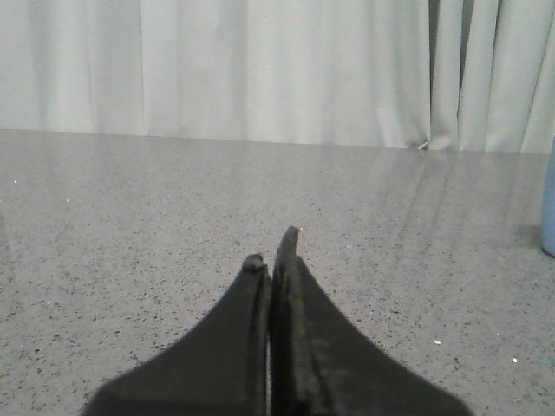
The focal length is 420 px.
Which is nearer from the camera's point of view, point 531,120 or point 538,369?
point 538,369

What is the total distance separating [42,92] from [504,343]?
0.781 meters

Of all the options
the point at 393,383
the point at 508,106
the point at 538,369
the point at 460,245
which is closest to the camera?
the point at 393,383

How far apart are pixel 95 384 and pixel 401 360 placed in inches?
6.64

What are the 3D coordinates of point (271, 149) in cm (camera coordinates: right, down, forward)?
(-1.1, -6.9, 74.4)

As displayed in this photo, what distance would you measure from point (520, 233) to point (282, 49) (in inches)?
19.03

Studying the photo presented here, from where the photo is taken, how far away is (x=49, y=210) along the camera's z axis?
43.8 centimetres

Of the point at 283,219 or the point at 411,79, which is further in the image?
the point at 411,79

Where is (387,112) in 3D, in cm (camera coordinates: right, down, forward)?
(20.0, -14.1, 78.4)

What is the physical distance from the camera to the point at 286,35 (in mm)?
734

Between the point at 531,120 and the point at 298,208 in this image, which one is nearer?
the point at 298,208

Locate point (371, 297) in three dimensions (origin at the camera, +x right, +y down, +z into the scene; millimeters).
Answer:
(68, 80, 311)

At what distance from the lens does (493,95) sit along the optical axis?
78.3 cm

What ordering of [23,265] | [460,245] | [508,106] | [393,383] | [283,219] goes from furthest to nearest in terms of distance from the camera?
[508,106], [283,219], [460,245], [23,265], [393,383]

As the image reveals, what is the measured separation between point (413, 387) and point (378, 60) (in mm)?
748

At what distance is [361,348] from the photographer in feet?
0.244

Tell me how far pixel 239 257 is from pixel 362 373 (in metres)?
0.298

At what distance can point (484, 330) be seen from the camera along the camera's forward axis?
0.281 meters

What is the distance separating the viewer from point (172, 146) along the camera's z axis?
720mm

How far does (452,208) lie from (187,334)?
1.574 feet

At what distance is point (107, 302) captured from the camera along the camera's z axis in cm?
28.9

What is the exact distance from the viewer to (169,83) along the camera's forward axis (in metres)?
0.750

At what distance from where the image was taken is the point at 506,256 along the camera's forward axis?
0.387m
